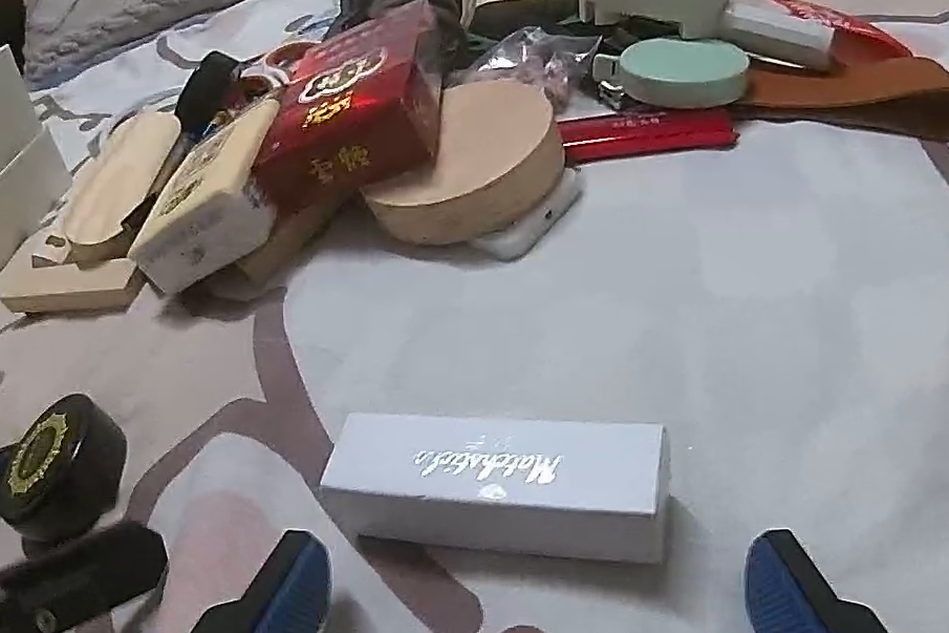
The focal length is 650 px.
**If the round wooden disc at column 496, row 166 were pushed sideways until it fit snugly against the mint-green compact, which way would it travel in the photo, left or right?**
right

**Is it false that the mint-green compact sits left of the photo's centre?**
yes

